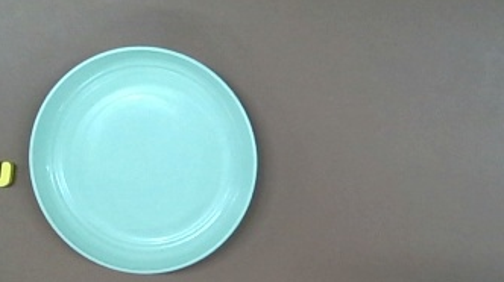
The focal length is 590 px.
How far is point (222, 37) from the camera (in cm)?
51.6
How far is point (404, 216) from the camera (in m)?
0.54
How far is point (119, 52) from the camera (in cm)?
49.7
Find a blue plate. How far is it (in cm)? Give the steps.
Pixel: (143, 141)
Edges: (29, 159), (255, 159)
Size in the image = 255 - 29 = 226 px
Physical size ≈ 19.8 cm
Distance from the camera = focal length × physical size / size in the image = 590 × 19.8 / 226 = 51.7 cm
